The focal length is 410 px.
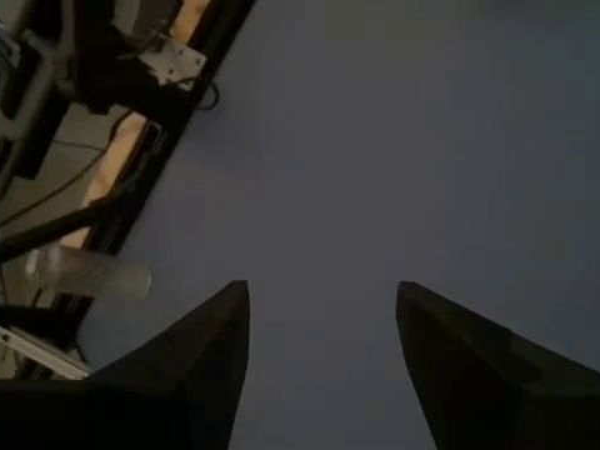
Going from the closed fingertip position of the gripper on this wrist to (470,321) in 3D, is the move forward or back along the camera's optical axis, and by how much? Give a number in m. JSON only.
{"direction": "back", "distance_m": 0.031}

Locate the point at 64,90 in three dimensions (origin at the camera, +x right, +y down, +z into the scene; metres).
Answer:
(-0.273, -0.156, 0.460)

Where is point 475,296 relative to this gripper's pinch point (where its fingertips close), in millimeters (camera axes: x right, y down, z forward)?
(113, 30, 171)

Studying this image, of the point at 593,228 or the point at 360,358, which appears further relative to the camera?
the point at 360,358

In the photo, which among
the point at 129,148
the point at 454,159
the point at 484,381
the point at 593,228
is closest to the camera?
the point at 484,381

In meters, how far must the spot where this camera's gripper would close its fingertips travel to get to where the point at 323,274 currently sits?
0.251

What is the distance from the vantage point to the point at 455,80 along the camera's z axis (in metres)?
0.327

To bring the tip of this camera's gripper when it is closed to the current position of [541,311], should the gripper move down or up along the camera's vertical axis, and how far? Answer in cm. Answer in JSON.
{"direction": "down", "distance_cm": 3.5}

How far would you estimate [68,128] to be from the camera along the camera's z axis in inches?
32.30

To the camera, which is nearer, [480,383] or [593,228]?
[480,383]

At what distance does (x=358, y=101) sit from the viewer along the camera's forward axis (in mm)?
381

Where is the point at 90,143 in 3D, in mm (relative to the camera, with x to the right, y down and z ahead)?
(-385, -150, 732)

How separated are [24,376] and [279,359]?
0.528m

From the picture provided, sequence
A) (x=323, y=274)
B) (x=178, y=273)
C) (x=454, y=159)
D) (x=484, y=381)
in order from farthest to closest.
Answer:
1. (x=178, y=273)
2. (x=323, y=274)
3. (x=454, y=159)
4. (x=484, y=381)

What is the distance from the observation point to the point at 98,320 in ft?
1.876

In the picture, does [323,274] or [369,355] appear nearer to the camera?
[369,355]

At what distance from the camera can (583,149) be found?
0.863ft

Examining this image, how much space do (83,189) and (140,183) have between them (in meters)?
0.214

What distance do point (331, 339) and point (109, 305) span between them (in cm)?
37.1

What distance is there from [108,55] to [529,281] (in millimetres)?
486

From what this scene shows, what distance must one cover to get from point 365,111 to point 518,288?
197mm

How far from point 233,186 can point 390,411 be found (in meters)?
0.282

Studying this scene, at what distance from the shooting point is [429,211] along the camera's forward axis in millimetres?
315

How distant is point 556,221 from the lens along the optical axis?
0.262 metres

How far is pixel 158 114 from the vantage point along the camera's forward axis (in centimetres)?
52.3

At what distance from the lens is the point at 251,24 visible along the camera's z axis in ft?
1.678

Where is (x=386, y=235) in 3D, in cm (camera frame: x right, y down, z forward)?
(7.0, 0.9, 33.1)
